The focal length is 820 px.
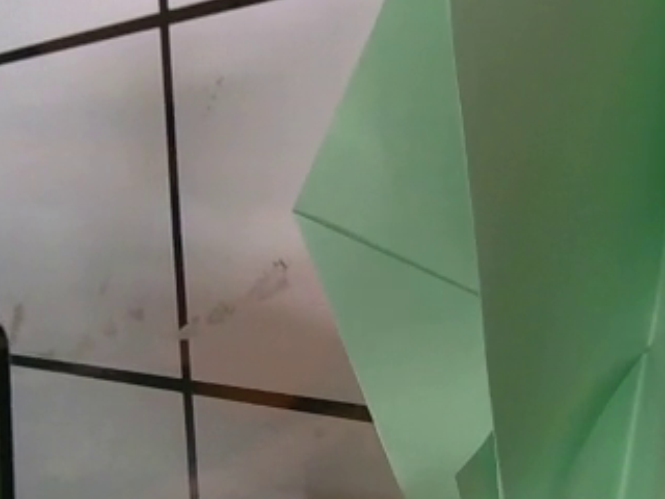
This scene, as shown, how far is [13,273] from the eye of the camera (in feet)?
0.935

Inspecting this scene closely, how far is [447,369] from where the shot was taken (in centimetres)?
17.5

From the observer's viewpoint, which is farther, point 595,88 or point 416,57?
point 416,57

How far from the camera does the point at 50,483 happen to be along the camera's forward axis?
0.922ft

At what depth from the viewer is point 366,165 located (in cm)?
18.4

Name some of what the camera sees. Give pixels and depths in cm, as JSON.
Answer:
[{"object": "paper plane", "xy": [597, 53], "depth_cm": 13.7}]

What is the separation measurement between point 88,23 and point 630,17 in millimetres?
168

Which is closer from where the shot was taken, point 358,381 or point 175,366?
point 358,381

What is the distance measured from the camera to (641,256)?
0.467 ft

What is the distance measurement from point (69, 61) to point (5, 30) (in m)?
0.038

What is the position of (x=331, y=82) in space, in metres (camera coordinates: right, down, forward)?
(0.000, -0.038, 0.190)

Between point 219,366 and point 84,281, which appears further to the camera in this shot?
point 84,281

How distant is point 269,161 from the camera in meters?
0.204

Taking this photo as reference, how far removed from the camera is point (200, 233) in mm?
223

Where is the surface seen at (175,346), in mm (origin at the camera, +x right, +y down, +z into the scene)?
(-43, 27, 234)

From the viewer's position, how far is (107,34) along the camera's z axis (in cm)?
24.2

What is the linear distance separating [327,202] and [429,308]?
0.118 ft

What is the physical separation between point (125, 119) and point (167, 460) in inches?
3.86
